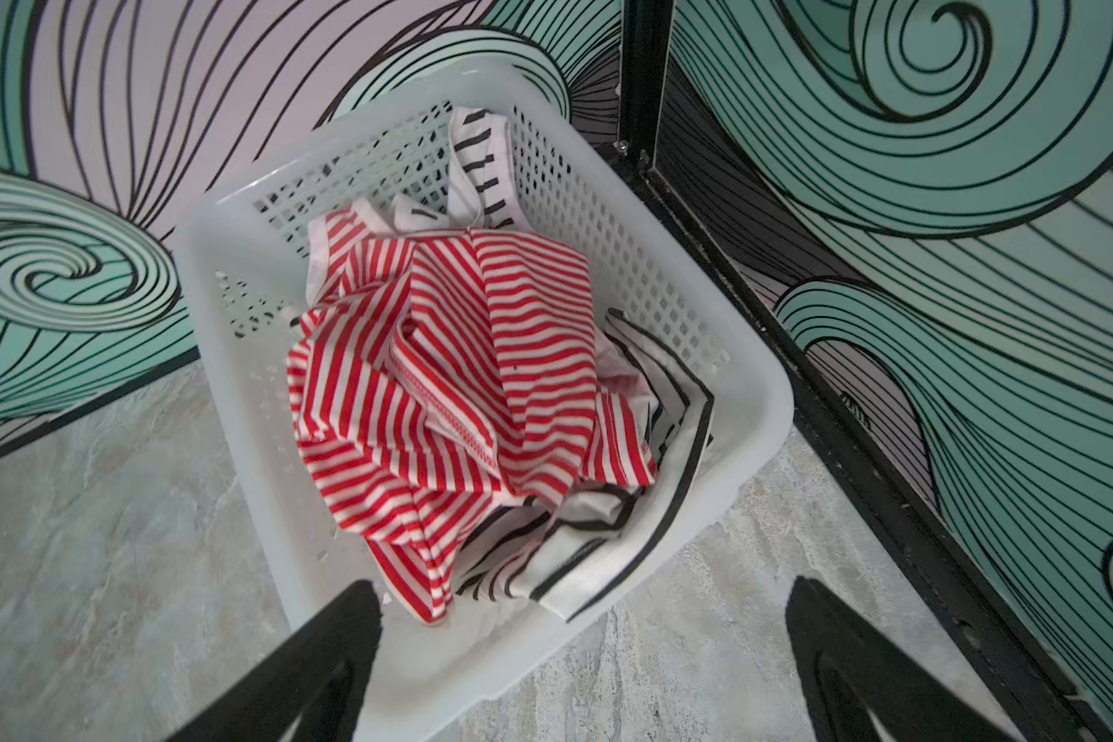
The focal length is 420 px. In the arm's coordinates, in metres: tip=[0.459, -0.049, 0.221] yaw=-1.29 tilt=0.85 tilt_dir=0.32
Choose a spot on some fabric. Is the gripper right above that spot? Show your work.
Fabric: at (559, 558)
Spot straight below the gripper: (585, 576)
Error right in the picture ≈ -0.012 m
Error up in the picture ≈ 0.006 m
Picture right, in the arm's axes = (cos(yaw), sin(yaw)) = (cos(-1.29), sin(-1.29)) = (0.277, -0.961)
Picture up, in the arm's axes = (-sin(yaw), cos(yaw)) = (0.961, 0.277)
Move = error right · picture right + error up · picture up = -0.012 · (0.277, -0.961) + 0.006 · (0.961, 0.277) = (0.002, 0.013) m
Target = tip + move = (0.459, -0.049) + (0.002, 0.013) = (0.461, -0.036) m
Distance to move = √(0.002² + 0.013²) = 0.013 m
Lined up (within 0.02 m)? 0.013 < 0.02, so yes
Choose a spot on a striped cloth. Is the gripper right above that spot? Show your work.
Striped cloth: at (456, 413)
Spot straight below the gripper: (585, 576)
Error right in the picture ≈ -0.072 m
Error up in the picture ≈ 0.076 m
Picture right, in the arm's axes = (cos(yaw), sin(yaw)) = (cos(-1.29), sin(-1.29)) = (0.277, -0.961)
Picture up, in the arm's axes = (-sin(yaw), cos(yaw)) = (0.961, 0.277)
Move = error right · picture right + error up · picture up = -0.072 · (0.277, -0.961) + 0.076 · (0.961, 0.277) = (0.053, 0.090) m
Target = tip + move = (0.459, -0.049) + (0.053, 0.090) = (0.512, 0.041) m
Distance to move = √(0.053² + 0.090²) = 0.104 m
Lined up (within 0.02 m)? 0.104 ≥ 0.02, so no
